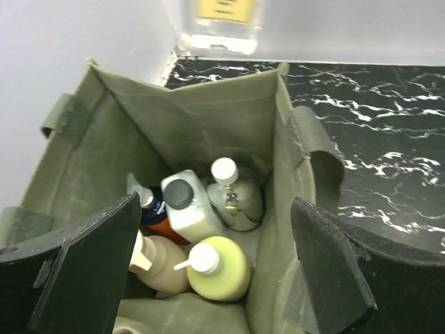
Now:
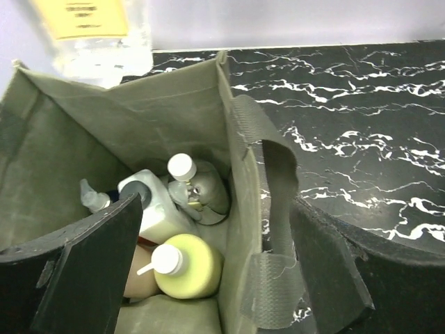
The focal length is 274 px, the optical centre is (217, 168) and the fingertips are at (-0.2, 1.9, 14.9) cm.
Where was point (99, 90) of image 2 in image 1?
[162, 91]
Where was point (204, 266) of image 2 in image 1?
[235, 270]
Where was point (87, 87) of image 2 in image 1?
[152, 86]
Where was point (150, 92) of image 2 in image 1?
[209, 96]
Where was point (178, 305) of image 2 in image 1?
[209, 305]
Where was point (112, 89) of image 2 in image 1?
[175, 90]
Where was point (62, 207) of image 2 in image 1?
[110, 196]
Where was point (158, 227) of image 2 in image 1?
[196, 226]
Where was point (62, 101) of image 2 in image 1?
[123, 98]
